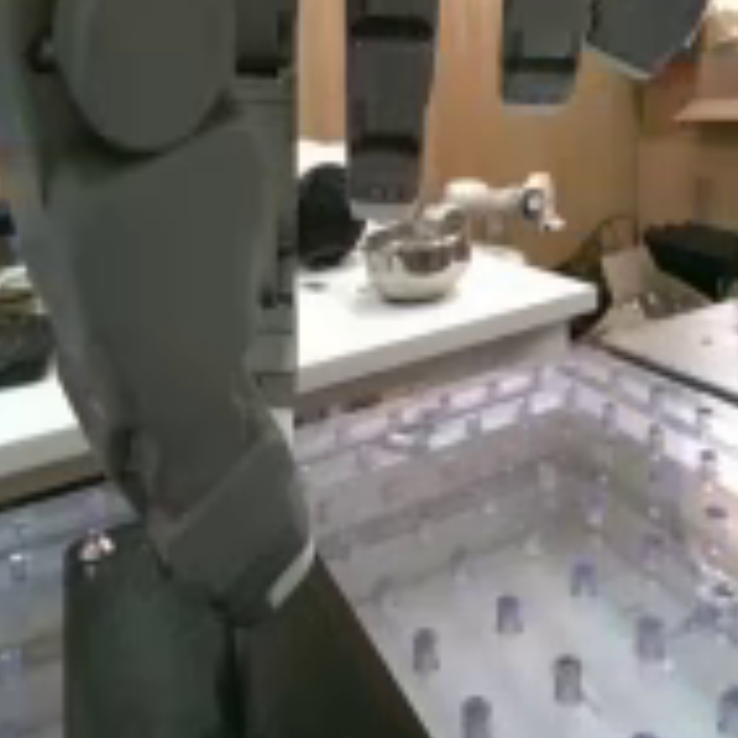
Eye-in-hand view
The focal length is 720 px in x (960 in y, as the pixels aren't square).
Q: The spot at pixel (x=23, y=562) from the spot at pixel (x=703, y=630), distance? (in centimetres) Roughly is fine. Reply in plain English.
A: A string stretched from the spot at pixel (x=23, y=562) to the spot at pixel (x=703, y=630) would measure 21cm.
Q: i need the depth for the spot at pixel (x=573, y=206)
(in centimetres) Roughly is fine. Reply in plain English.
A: The spot at pixel (x=573, y=206) lies at roughly 313cm from the camera.
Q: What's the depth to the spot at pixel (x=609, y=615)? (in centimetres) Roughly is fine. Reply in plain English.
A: The spot at pixel (x=609, y=615) sits 19cm from the camera.
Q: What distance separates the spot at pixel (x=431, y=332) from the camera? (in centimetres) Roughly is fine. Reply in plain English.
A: Along the camera's viewing axis, the spot at pixel (x=431, y=332) is 66cm out.
